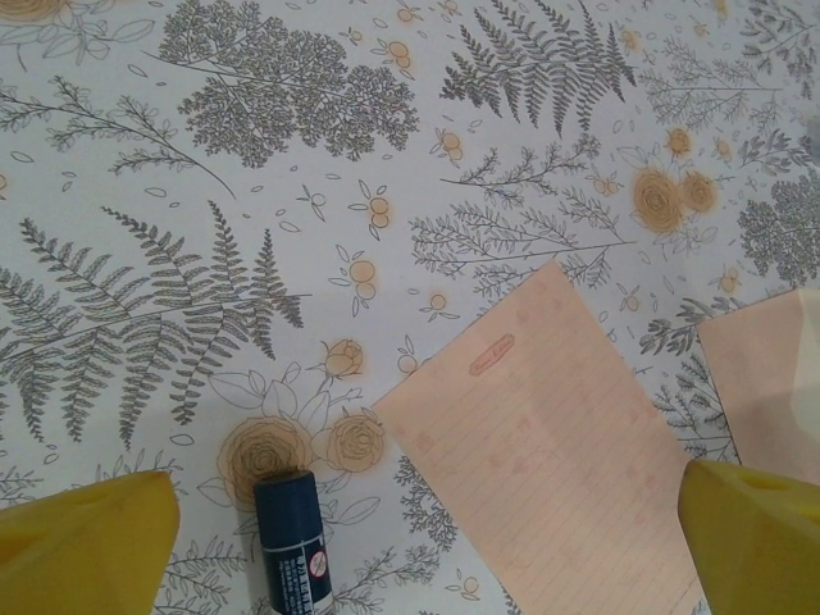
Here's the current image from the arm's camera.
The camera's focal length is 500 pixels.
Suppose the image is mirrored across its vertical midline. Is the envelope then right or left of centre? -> left
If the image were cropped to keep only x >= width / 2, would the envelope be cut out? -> no
